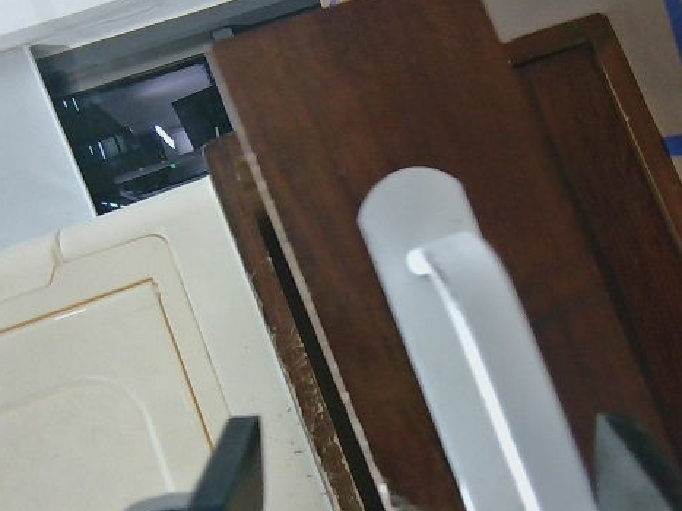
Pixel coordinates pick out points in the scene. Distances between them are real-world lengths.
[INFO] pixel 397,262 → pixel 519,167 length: 0.05m
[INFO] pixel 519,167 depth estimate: 0.19m
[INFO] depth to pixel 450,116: 0.19m
